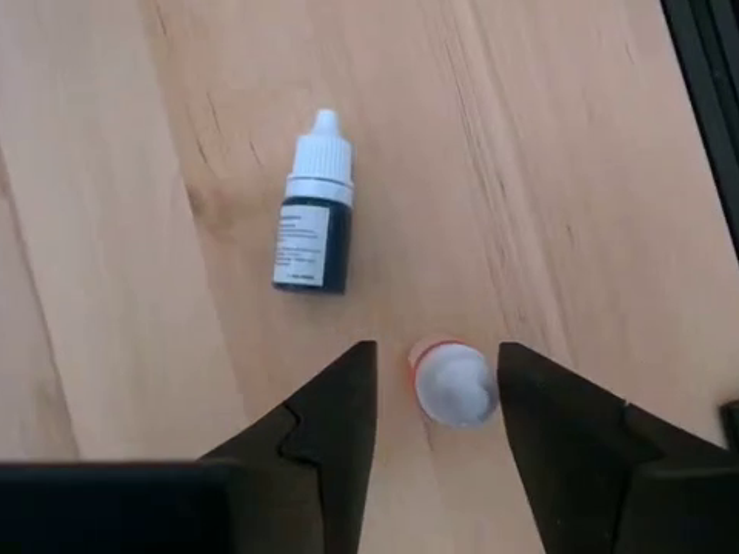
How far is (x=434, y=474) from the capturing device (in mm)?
141

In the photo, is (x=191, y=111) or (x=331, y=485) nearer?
(x=331, y=485)

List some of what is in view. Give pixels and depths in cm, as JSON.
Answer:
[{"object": "upright bottle", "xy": [448, 382], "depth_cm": 10.1}]

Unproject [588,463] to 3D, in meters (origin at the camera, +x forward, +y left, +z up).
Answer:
(0.065, -0.029, -0.025)

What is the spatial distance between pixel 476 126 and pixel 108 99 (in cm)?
10.6

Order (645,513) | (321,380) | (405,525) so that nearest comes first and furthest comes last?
(645,513), (321,380), (405,525)

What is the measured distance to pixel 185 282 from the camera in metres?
0.14

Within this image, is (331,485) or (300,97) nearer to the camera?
(331,485)

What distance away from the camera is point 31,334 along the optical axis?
0.14 meters

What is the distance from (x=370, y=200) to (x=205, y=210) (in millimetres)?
47

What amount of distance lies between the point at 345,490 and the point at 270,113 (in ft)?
0.36

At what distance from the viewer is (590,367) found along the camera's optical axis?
14.3cm

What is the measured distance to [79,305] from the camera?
0.14m

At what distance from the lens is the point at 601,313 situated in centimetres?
14.4

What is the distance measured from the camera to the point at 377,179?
0.14 meters

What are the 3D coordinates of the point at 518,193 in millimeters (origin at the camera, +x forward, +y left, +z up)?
(145, -44, 25)

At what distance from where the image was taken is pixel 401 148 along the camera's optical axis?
14.5 cm

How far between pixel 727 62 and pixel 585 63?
0.04 meters
